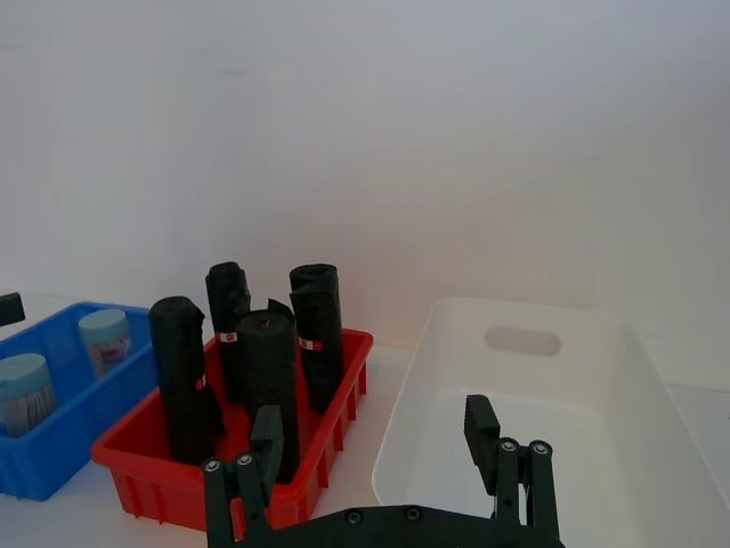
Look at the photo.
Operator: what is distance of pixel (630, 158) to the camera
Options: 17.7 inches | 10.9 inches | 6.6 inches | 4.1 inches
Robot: 17.7 inches
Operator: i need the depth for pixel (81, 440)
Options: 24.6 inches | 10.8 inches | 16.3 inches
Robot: 16.3 inches
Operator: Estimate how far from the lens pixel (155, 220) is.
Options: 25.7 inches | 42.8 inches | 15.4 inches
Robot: 25.7 inches
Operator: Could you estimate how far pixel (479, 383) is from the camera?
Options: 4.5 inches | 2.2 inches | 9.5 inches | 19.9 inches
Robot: 19.9 inches
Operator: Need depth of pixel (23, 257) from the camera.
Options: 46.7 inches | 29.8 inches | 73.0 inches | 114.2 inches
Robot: 29.8 inches
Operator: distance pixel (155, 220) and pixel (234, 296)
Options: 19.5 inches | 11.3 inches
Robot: 11.3 inches
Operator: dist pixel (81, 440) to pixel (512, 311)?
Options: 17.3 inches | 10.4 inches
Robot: 17.3 inches
